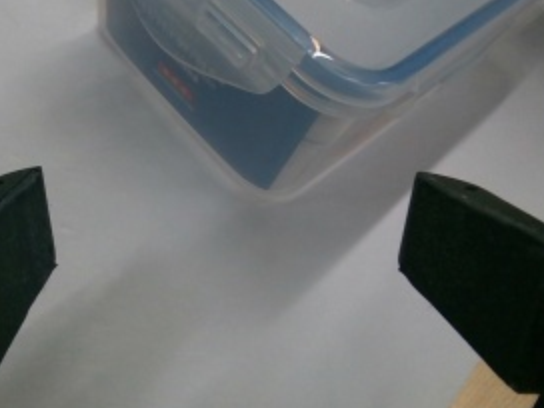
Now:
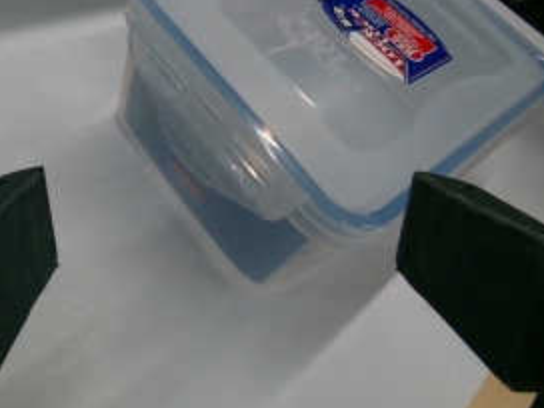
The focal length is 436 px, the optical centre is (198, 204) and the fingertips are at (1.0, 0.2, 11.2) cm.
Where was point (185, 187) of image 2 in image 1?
[174, 89]
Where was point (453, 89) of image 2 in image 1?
out of view
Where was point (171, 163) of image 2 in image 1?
[157, 65]
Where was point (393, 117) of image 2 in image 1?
out of view
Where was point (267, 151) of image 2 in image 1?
[252, 6]
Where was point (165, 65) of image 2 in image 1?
out of view
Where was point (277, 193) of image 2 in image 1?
[268, 56]
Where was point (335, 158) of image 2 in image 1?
[338, 14]
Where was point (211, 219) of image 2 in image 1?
[206, 122]
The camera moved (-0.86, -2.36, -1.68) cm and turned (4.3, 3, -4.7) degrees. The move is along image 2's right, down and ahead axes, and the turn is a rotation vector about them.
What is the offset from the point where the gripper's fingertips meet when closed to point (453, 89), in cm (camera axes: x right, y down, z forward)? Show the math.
Same point in image 1: out of view, so can't triangulate
Depth by eye ≈ 17.4 cm
Right of the camera ≈ 10.3 cm
Down from the camera ≈ -4.7 cm
From the fingertips = (right, down, depth) - fingertips = (10.3, -4.7, 17.4) - (1.0, 0.2, 11.2) = (9.3, -4.9, 6.2) cm
Between the fingers? no
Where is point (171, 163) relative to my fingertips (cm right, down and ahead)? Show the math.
Same point in image 1: (157, 65)
Lens distortion: small
Corrected for the turn = (157, 65) rotated by (-4.3, -3, 4.7) degrees = (145, 96)
Shift in y = 96 - 163 = -67 px
Pixels from centre = 96 - 204 = -108 px
Depth = (focal length × move down - pixels from centre × move ahead) / shift = (436 × (-2.36) - (-108) × (-1.68)) / (-67) = (-1028.96 - 181.44) / (-67) = -1210.4 / (-67) = 18.1 cm
Right of the camera = (x - centre x) × depth / focal length = (171 - 198) × 18.1 / 436 = -1.1 cm
Down from the camera = (y - centre y) × depth / focal length = (163 - 204) × 18.1 / 436 = -1.7 cm
From the fingertips = (right, down, depth) - fingertips = (-1.1, -1.7, 18.1) - (1.0, 0.2, 11.2) = (-2.1, -1.9, 6.9) cm
Between the fingers? no
